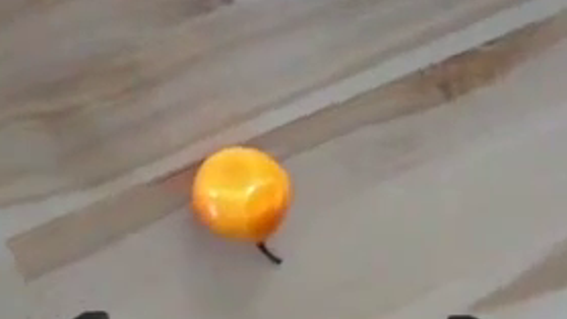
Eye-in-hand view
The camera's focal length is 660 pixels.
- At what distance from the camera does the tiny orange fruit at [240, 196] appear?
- From where the picture was taken, the tiny orange fruit at [240, 196] is about 21 centimeters away.
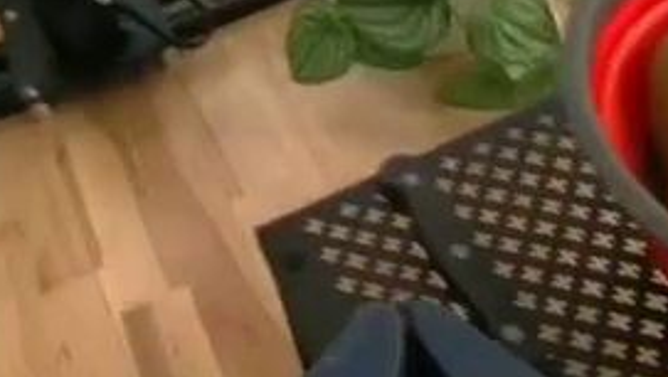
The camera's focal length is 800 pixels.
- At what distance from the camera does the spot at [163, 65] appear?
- From where the picture was taken, the spot at [163, 65] is about 63 centimeters away.
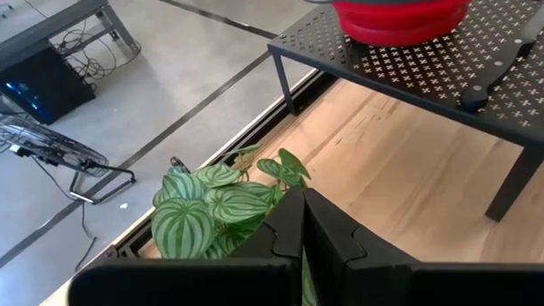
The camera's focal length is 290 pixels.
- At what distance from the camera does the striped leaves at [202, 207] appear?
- From where the picture was taken, the striped leaves at [202, 207] is about 24 centimeters away.
